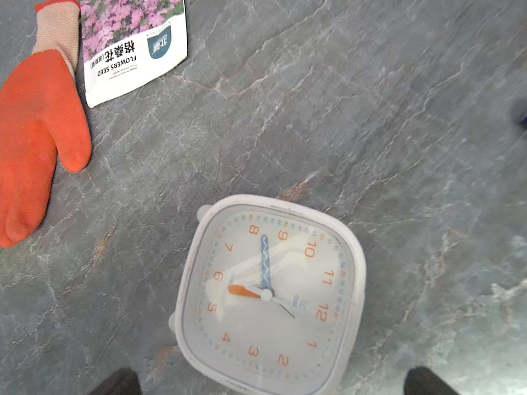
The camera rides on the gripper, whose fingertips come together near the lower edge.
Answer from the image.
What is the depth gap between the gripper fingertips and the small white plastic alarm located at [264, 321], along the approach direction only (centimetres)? 4.2 centimetres in the pointing direction.
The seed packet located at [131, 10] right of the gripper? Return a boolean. false
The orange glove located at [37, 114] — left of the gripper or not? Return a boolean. true
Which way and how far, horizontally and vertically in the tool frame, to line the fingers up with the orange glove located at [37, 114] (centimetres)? It's 21.1 centimetres to the left and 5.6 centimetres up in the gripper's frame.
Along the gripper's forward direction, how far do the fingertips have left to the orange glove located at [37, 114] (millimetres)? 210 millimetres from the fingertips.
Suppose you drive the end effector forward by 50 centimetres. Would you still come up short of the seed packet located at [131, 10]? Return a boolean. false
